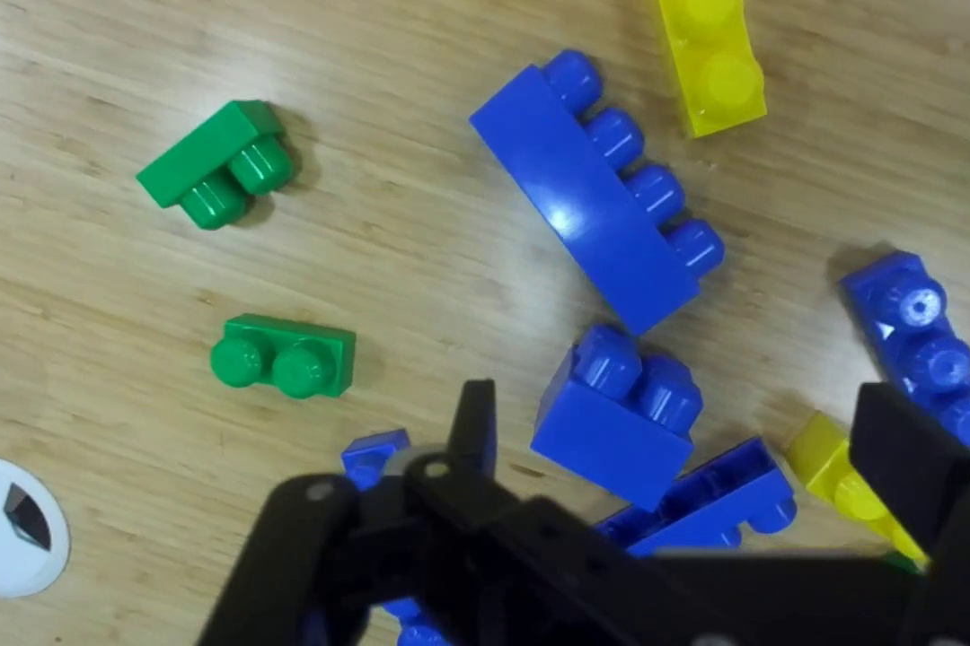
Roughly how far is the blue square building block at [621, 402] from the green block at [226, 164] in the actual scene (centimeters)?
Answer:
About 21.5 cm
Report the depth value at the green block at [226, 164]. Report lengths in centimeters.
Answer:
About 31.1 cm
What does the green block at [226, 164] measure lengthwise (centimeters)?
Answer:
About 6.1 cm
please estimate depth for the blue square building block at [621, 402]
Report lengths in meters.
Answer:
About 0.281 m
